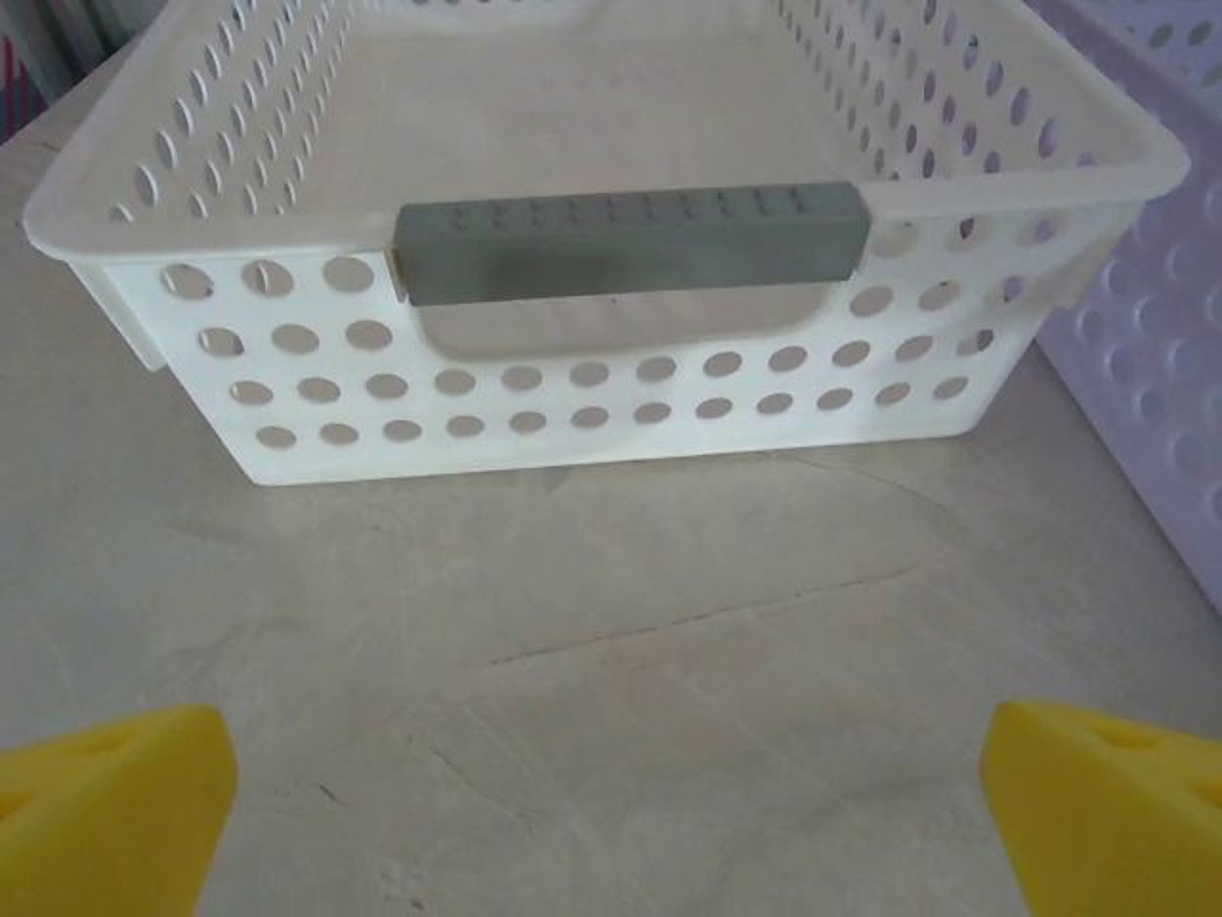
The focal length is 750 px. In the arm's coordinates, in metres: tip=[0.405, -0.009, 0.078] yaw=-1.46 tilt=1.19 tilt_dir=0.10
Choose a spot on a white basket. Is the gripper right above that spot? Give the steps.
White basket: pixel (226, 191)
Going straight down, the gripper lands at: (601, 869)
Error right in the picture: about -0.097 m
Error up in the picture: about 0.145 m
Picture right, in the arm's axes = (cos(yaw), sin(yaw)) = (cos(-1.46), sin(-1.46)) = (0.111, -0.994)
Picture up, in the arm's axes = (-sin(yaw), cos(yaw)) = (0.994, 0.111)
Move = error right * picture right + error up * picture up = -0.097 * (0.111, -0.994) + 0.145 * (0.994, 0.111) = (0.133, 0.113) m
Target = tip + move = (0.405, -0.009) + (0.133, 0.113) = (0.538, 0.104) m
Length of the move = sqrt(0.133^2 + 0.113^2) = 0.175 m
Lined up (within 0.02 m)? 0.175 >= 0.02, so no
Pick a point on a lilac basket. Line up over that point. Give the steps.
Lilac basket: pixel (1135, 354)
Going straight down, the gripper lands at: (601, 869)
Error right in the picture: about 0.130 m
Error up in the picture: about 0.103 m
Picture right, in the arm's axes = (cos(yaw), sin(yaw)) = (cos(-1.46), sin(-1.46)) = (0.111, -0.994)
Picture up, in the arm's axes = (-sin(yaw), cos(yaw)) = (0.994, 0.111)
Move = error right * picture right + error up * picture up = 0.130 * (0.111, -0.994) + 0.103 * (0.994, 0.111) = (0.117, -0.118) m
Target = tip + move = (0.405, -0.009) + (0.117, -0.118) = (0.522, -0.127) m
Length of the move = sqrt(0.117^2 + (-0.118)^2) = 0.166 m
Lined up to begin with (within 0.02 m)? 0.166 >= 0.02, so no
